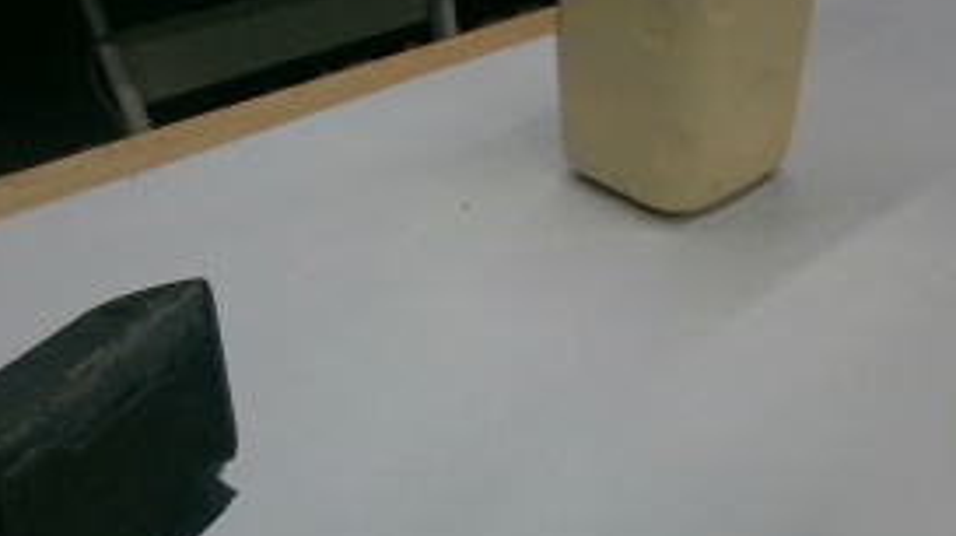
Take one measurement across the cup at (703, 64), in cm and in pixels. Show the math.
Actual span: about 9.7 cm
Endpoints: (558, 64), (800, 64)
Span in pixels = 800 - 558 = 242 px
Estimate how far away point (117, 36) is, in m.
1.414
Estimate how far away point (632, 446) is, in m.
0.225
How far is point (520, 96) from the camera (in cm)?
43.0
